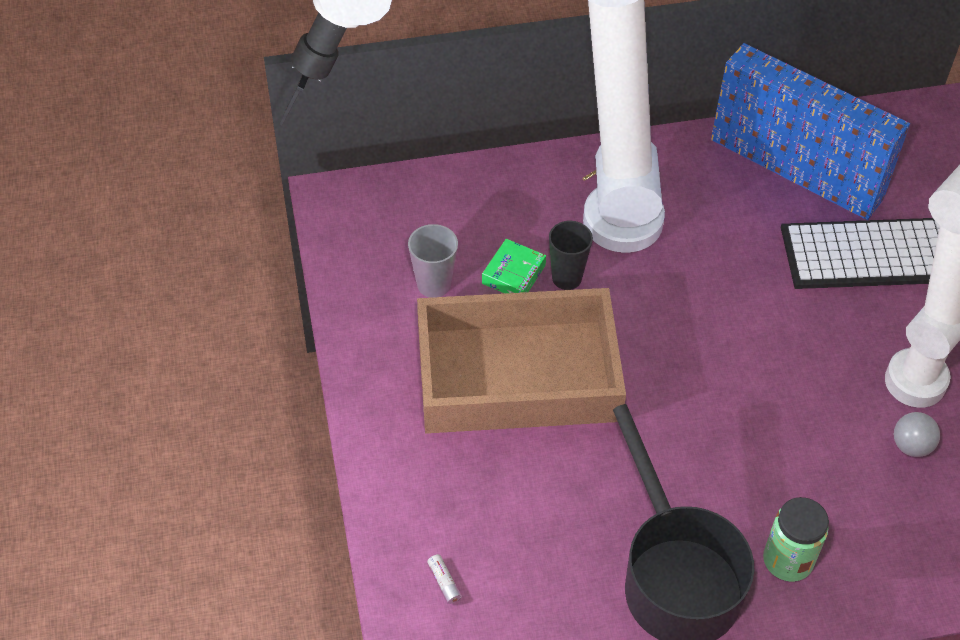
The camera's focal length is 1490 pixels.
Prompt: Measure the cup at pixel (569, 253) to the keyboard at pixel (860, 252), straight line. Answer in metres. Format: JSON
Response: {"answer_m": 0.50}

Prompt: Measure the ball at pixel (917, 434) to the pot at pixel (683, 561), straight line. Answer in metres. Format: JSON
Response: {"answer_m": 0.40}

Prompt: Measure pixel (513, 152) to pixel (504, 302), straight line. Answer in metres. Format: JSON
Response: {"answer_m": 0.39}

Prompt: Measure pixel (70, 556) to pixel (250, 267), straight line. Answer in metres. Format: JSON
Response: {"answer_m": 0.77}

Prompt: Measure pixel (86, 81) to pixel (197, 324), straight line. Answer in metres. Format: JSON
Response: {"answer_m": 0.81}

